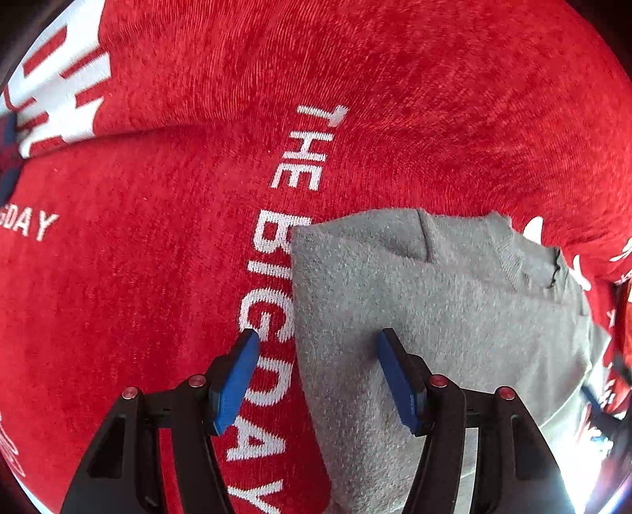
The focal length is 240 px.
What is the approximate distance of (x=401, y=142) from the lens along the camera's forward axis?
14.5 cm

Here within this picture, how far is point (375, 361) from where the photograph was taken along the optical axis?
108 millimetres

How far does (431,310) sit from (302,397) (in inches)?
3.14

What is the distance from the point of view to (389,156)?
15.3cm

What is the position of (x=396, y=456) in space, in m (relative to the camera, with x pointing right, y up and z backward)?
(0.039, -0.093, -0.091)

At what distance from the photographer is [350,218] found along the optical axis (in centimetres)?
13.1

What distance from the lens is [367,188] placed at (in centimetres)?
14.7

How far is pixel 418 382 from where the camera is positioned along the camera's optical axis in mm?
74

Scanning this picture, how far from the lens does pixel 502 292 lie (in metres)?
0.130

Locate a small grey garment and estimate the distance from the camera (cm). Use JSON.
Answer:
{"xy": [434, 316], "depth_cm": 11.6}

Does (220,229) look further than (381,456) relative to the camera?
Yes

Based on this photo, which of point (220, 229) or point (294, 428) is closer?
point (294, 428)

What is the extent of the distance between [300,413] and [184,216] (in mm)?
130

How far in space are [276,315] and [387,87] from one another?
0.140 metres

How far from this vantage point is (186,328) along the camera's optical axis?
110mm

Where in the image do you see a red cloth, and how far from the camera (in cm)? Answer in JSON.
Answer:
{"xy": [157, 277], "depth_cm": 11.7}

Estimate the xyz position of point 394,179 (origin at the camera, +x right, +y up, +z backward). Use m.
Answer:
(0.053, 0.062, -0.153)

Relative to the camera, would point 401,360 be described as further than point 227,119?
No

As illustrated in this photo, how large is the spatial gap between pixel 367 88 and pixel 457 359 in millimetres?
162
